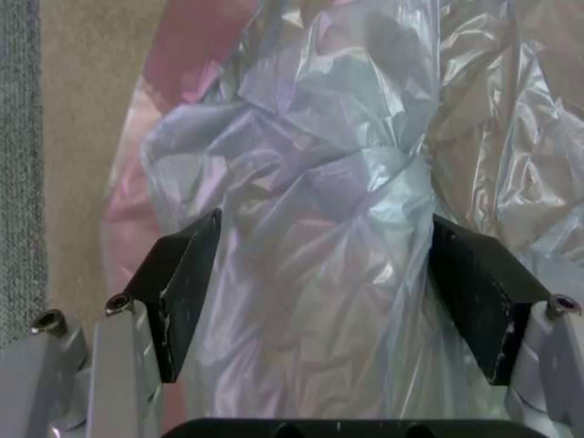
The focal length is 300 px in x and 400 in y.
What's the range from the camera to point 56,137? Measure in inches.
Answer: 14.1
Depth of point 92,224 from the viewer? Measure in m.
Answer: 0.346
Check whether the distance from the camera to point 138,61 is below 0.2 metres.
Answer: No.
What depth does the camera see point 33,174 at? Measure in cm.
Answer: 34.7
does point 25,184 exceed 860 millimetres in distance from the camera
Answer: No.
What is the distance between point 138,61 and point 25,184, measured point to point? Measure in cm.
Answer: 16.9
